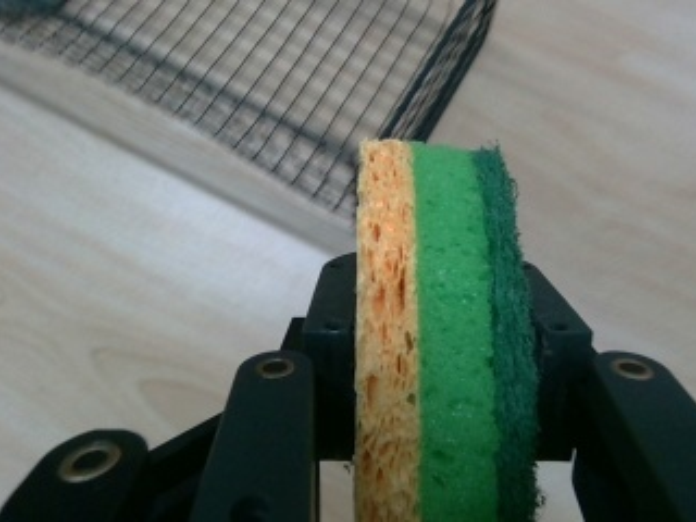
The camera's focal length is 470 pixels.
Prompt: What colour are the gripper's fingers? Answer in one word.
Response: Black

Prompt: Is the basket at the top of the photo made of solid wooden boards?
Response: No, it's an open wire grid.

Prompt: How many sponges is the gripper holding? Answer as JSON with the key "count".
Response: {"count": 1}

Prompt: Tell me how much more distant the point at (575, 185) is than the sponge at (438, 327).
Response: 17.0 centimetres.

